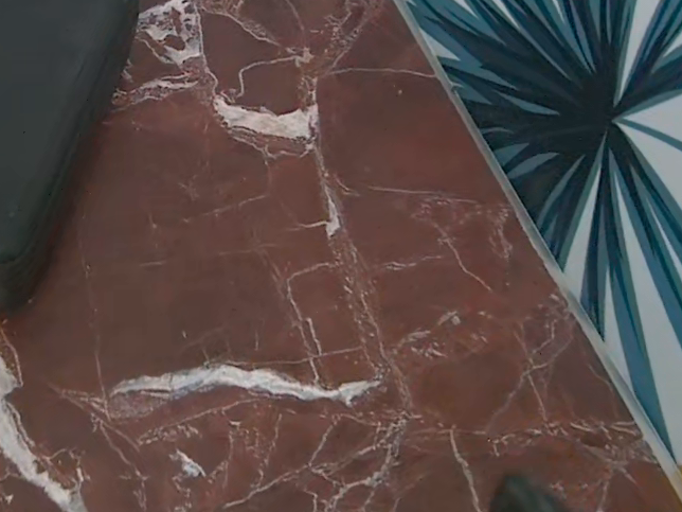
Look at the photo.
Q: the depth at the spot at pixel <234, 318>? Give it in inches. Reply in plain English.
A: The spot at pixel <234, 318> has a depth from the camera of 14.7 inches.
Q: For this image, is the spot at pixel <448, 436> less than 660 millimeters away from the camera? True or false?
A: true
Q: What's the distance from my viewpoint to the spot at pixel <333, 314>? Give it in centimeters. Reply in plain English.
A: The distance from the camera to the spot at pixel <333, 314> is 39.6 centimeters.
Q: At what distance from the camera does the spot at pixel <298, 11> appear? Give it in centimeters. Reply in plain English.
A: The camera sees the spot at pixel <298, 11> at a depth of 48.9 centimeters.
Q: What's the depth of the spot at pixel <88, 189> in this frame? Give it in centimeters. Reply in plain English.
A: The range from the camera to the spot at pixel <88, 189> is 37.5 centimeters.
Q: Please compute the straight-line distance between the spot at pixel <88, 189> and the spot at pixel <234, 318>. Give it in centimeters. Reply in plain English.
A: The spot at pixel <234, 318> lies at a distance from the spot at pixel <88, 189> of about 10.1 centimeters.
